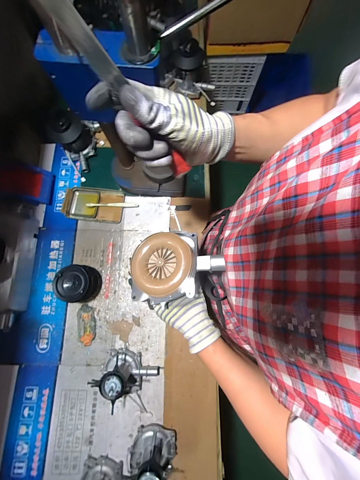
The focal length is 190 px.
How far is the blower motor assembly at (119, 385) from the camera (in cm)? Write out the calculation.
Edges: (111, 409), (160, 368)
True size ≈ 17.4 cm
Size in pixels = √((160 − 111)² + (409 − 368)²) = 64 px
Distance from the camera = focal length × true size / size in pixels = 190 × 17.4 / 64 = 51.7 cm
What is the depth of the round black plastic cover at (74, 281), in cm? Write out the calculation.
Edges: (52, 283), (102, 283)
True size ≈ 14.9 cm
Size in pixels = 102 − 52 = 50 px
Distance from the camera = focal length × true size / size in pixels = 190 × 14.9 / 50 = 56.6 cm
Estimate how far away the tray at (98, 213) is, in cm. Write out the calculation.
Edges: (63, 202), (123, 208)
True size ≈ 20.9 cm
Size in pixels = √((123 − 63)² + (208 − 202)²) = 60 px
Distance from the camera = focal length × true size / size in pixels = 190 × 20.9 / 60 = 66.2 cm
